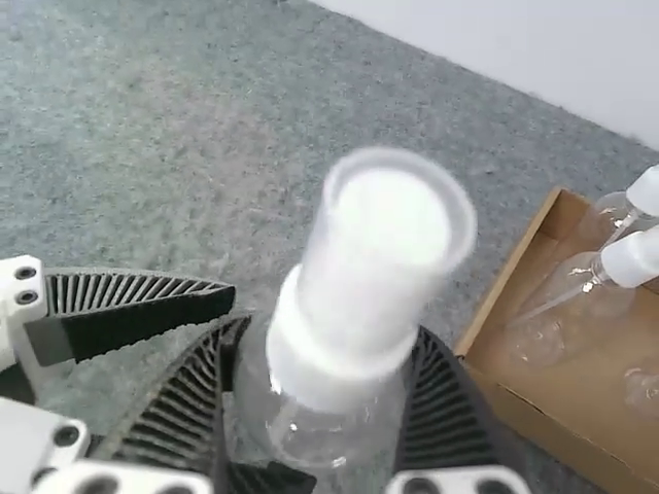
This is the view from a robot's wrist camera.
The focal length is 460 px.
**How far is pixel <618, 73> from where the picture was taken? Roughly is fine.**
40 centimetres

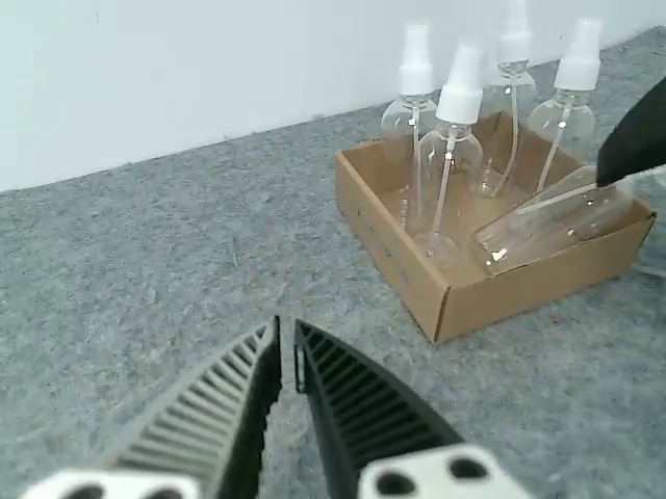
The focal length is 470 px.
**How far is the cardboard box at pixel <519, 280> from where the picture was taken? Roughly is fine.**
27 centimetres

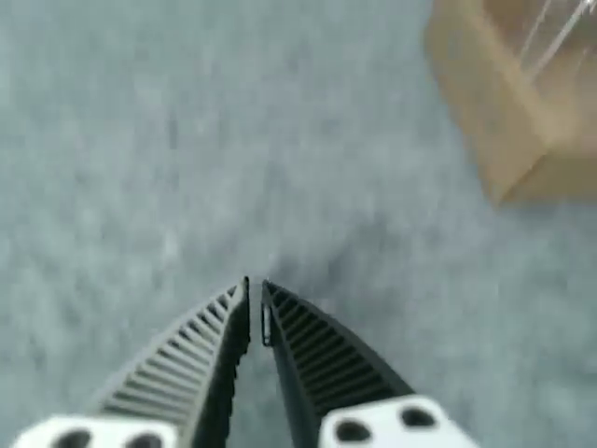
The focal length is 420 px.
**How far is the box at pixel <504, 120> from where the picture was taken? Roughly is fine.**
21 centimetres

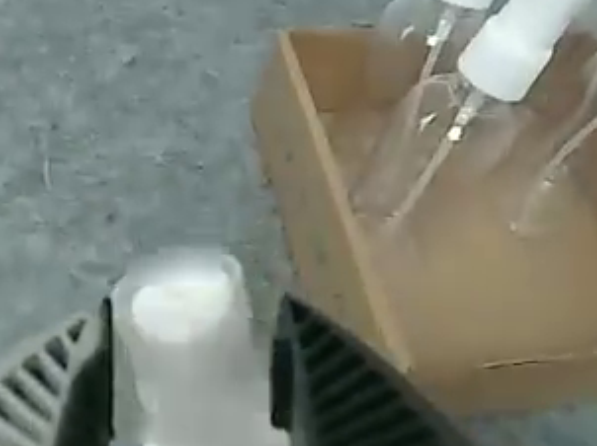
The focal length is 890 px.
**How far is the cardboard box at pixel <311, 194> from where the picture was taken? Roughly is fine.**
34 centimetres

